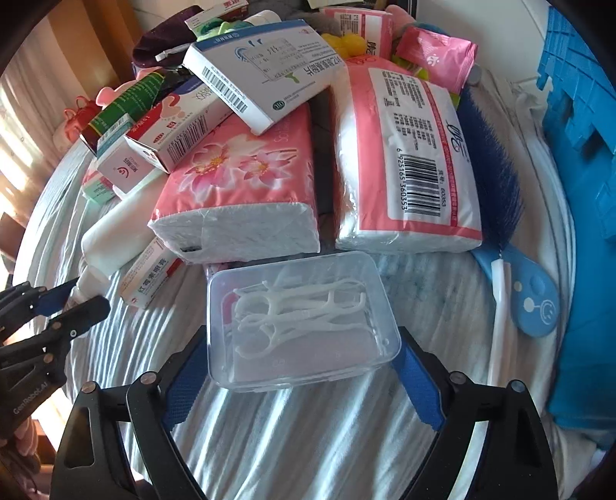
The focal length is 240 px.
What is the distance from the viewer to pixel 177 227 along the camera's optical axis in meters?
0.109

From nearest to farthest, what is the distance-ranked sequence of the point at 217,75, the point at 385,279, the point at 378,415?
the point at 217,75 < the point at 378,415 < the point at 385,279

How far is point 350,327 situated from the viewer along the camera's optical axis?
96 mm

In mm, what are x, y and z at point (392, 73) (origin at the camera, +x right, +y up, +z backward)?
(55, 117, -104)

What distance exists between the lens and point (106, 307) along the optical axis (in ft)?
0.394

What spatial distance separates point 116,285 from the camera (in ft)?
0.512

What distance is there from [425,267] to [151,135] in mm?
184

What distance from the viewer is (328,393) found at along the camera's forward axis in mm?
115

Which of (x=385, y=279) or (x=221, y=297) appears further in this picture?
(x=385, y=279)

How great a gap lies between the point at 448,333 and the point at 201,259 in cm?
15.9

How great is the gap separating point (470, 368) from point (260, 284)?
0.442ft

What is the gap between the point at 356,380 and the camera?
11.7cm

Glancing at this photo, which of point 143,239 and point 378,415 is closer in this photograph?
point 378,415

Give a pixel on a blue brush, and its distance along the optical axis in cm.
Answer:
[497,185], 13.3 cm

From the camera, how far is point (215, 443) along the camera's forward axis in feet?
0.352

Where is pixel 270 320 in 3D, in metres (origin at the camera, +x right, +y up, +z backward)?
(-0.014, -0.025, -0.098)

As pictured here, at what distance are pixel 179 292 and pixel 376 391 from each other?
0.463ft

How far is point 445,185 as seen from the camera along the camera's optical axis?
0.098m
